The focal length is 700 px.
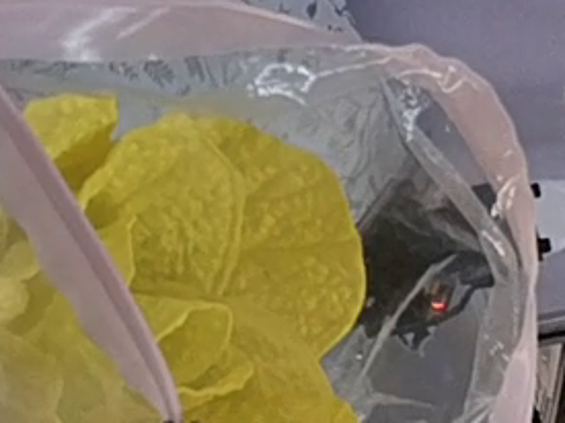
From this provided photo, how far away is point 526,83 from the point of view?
73.7 centimetres

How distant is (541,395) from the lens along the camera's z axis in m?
1.04

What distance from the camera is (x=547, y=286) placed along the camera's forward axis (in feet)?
2.76

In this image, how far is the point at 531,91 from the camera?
0.74 metres

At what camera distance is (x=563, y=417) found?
1295 millimetres

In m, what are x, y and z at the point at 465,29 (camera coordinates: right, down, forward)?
(0.205, -0.193, 0.739)

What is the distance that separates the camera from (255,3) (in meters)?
0.57

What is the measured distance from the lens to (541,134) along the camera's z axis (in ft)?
2.48

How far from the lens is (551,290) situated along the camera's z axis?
0.84 m

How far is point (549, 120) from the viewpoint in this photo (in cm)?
74.4
